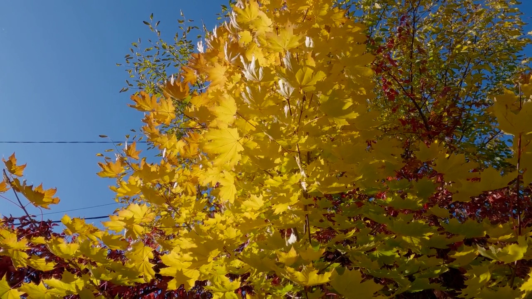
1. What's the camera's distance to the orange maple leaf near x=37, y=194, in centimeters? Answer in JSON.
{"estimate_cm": 101.6}
